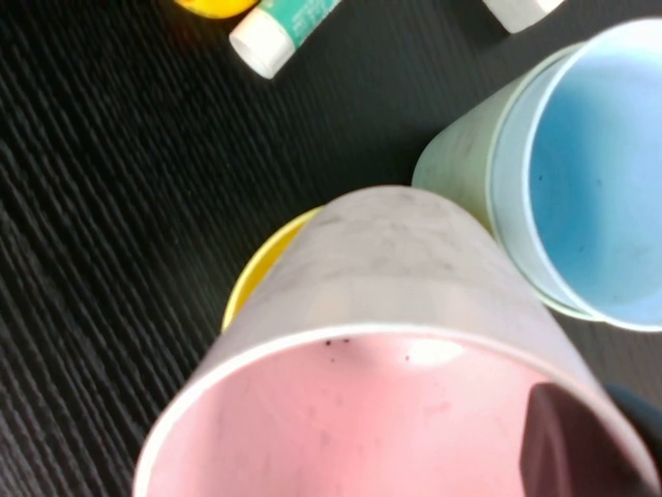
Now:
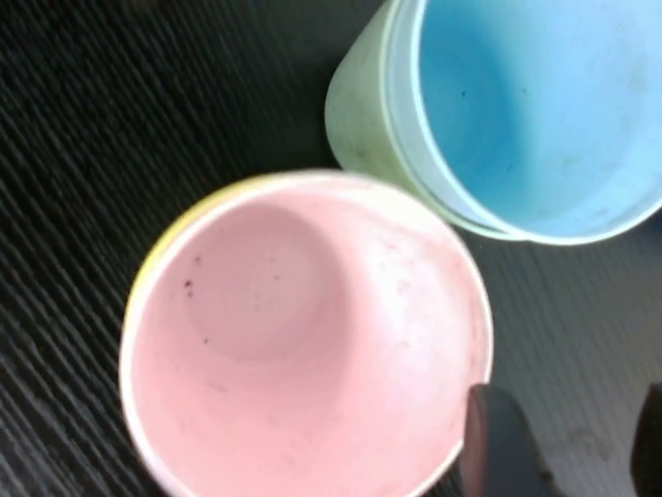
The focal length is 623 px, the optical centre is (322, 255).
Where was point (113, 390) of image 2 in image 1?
hidden
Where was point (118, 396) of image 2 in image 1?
hidden
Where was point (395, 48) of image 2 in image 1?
[503, 148]
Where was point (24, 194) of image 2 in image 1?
[145, 239]
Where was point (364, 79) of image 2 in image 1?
[465, 167]
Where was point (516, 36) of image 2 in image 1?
[595, 134]
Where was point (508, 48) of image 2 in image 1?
[586, 143]
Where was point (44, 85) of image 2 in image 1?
[174, 147]
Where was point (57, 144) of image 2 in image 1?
[178, 198]
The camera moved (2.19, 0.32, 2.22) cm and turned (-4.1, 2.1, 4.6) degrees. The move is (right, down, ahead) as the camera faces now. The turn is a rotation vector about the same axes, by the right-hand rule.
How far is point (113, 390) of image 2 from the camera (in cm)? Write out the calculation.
Match in image 1: hidden, so can't triangulate
Depth ~ 21.7 cm
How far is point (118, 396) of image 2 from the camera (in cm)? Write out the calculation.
Match in image 1: hidden, so can't triangulate
Depth ~ 21.8 cm
